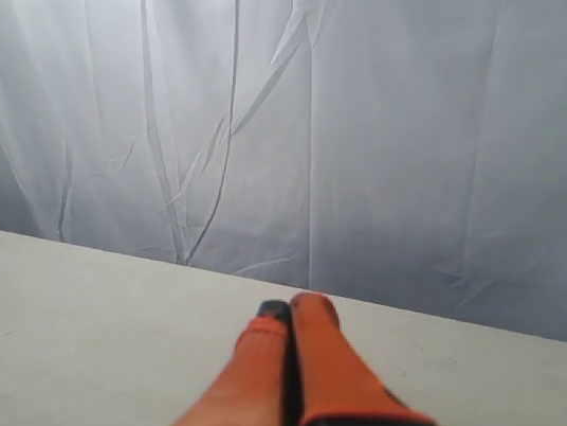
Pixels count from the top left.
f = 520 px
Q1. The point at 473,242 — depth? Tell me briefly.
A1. Depth: 80 cm.

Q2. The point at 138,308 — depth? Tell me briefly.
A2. Depth: 74 cm.

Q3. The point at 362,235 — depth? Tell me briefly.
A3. Depth: 86 cm.

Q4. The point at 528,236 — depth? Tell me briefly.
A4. Depth: 76 cm.

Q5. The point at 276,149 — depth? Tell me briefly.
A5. Depth: 86 cm.

